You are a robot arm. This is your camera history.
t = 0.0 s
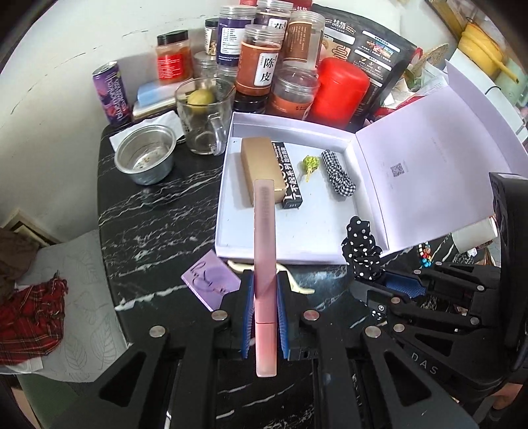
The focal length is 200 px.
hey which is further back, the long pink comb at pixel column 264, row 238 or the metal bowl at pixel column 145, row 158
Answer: the metal bowl
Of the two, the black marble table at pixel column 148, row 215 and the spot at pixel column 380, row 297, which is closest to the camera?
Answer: That's the spot at pixel column 380, row 297.
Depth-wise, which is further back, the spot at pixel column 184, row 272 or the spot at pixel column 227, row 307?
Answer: Farther: the spot at pixel column 184, row 272
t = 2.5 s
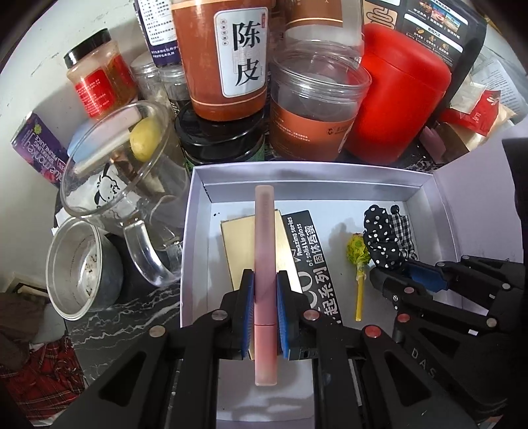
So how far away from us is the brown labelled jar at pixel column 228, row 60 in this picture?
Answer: Somewhere near 8.4 centimetres.
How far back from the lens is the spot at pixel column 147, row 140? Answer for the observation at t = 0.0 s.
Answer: Maybe 27.6 centimetres.
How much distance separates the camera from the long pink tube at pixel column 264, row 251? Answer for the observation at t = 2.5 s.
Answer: It's 12.3 centimetres away.
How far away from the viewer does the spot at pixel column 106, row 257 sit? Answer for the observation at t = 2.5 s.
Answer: It's about 13.0 centimetres away.
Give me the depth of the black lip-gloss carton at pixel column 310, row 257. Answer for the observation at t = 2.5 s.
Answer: Around 15.3 centimetres.
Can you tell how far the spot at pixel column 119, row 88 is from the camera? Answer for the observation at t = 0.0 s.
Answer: 24.9 centimetres from the camera.
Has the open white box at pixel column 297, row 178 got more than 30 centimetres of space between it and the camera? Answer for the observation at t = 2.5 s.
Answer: No.
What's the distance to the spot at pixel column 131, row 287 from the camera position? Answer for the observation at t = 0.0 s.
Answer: 21.6 centimetres.
